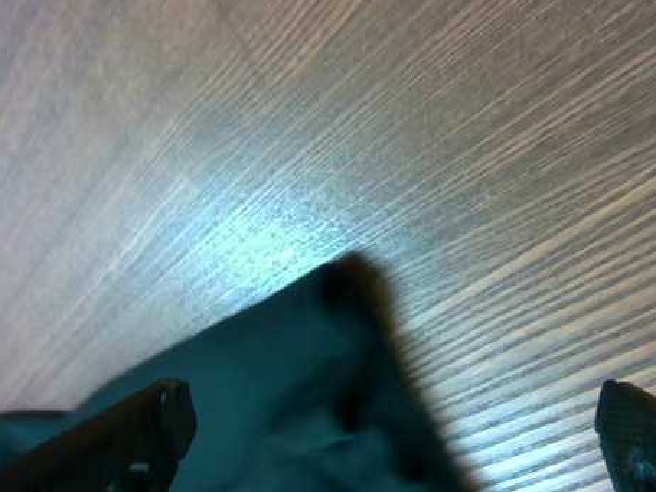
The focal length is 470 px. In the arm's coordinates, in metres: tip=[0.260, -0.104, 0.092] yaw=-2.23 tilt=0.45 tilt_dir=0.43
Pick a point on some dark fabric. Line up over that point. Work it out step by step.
Dark fabric: pixel (315, 424)
Spot straight below the gripper: (499, 265)
Offset right in the image ≈ -0.091 m
Offset up in the image ≈ -0.098 m
Image right, in the arm's axes = (cos(yaw), sin(yaw)) = (cos(-2.23), sin(-2.23)) = (-0.612, -0.790)
Image up, in the arm's axes = (-sin(yaw), cos(yaw)) = (0.790, -0.612)
Move = offset right × image right + offset up × image up = -0.091 × (-0.612, -0.790) + (-0.098) × (0.790, -0.612) = (-0.022, 0.132) m
Goal = tip + move = (0.260, -0.104) + (-0.022, 0.132) = (0.238, 0.028) m
Length of the move = √((-0.022)² + 0.132²) = 0.134 m
Already lined up (within 0.02 m)? 0.134 ≥ 0.02, so no
